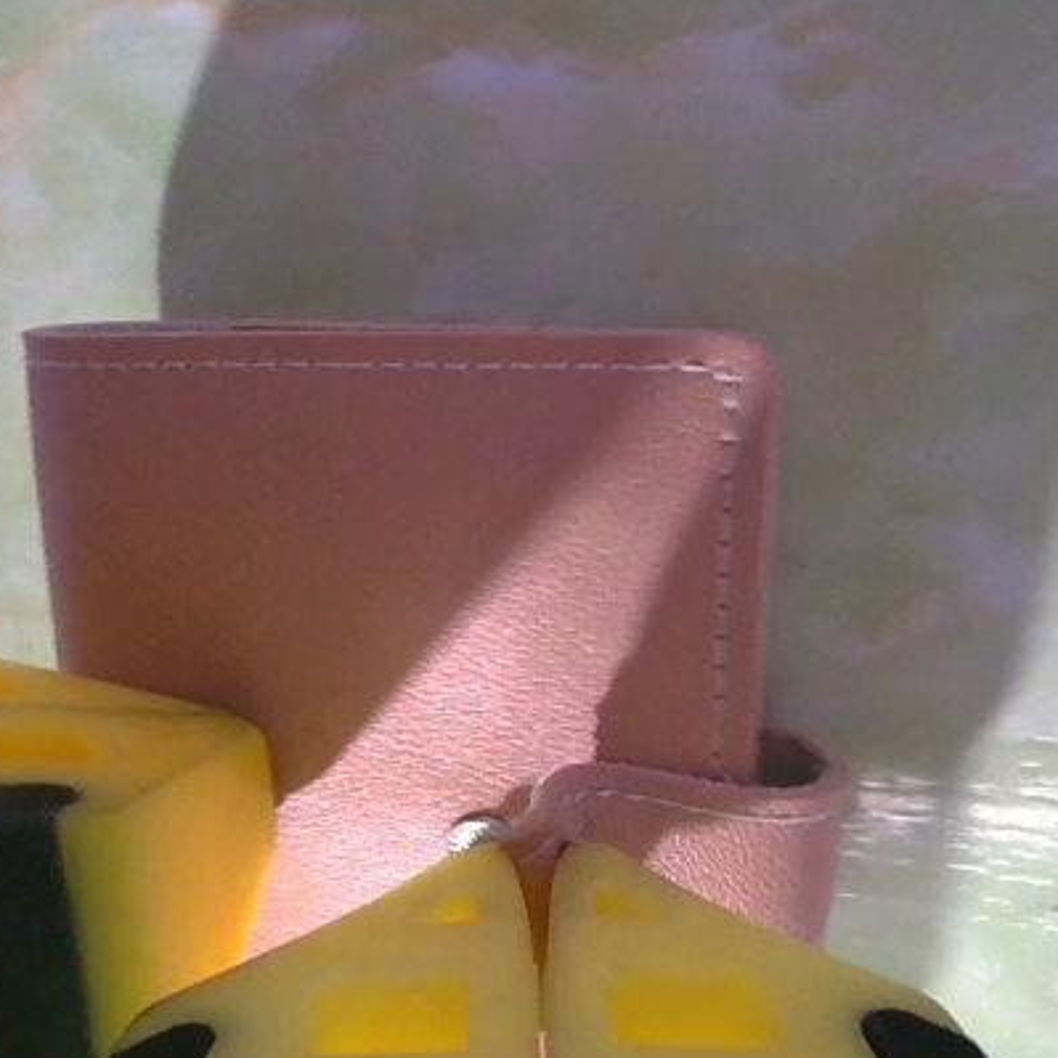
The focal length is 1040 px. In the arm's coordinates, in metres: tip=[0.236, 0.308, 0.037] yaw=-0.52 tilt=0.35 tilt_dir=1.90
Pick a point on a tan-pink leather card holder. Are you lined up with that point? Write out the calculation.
Tan-pink leather card holder: pixel (454, 555)
Going straight down, the gripper lands at: (596, 779)
Error right in the image ≈ -0.009 m
Error up in the image ≈ 0.030 m
Image right, in the arm's axes = (cos(yaw), sin(yaw)) = (cos(-0.52), sin(-0.52)) = (0.868, -0.497)
Image up, in the arm's axes = (-sin(yaw), cos(yaw)) = (0.497, 0.868)
Move = error right × image right + error up × image up = -0.009 × (0.868, -0.497) + 0.030 × (0.497, 0.868) = (0.007, 0.031) m
Goal = tip + move = (0.236, 0.308) + (0.007, 0.031) = (0.243, 0.339) m
Distance to move = √(0.007² + 0.031²) = 0.032 m
Lined up (within 0.02 m)? 0.032 ≥ 0.02, so no
